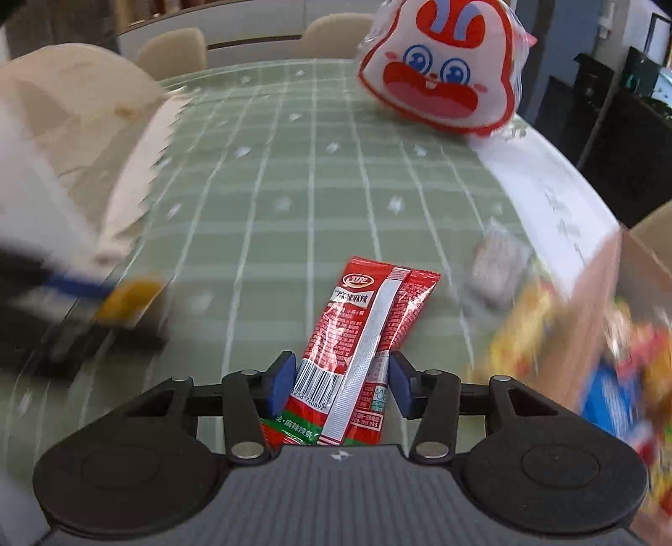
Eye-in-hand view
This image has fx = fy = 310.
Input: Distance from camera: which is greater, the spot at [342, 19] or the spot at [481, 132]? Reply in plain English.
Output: The farther one is the spot at [342, 19].
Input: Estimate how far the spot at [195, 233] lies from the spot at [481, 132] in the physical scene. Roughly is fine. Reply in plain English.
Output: 350 millimetres
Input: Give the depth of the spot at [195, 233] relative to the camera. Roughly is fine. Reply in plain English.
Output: Estimated at 236 millimetres.
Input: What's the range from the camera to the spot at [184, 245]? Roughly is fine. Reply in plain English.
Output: Maybe 229 millimetres.
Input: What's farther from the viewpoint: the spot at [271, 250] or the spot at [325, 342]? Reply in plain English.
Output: The spot at [271, 250], I'd say.
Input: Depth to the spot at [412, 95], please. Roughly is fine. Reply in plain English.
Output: Depth: 334 millimetres.
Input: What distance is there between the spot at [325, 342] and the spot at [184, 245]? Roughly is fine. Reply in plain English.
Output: Looks like 150 millimetres.
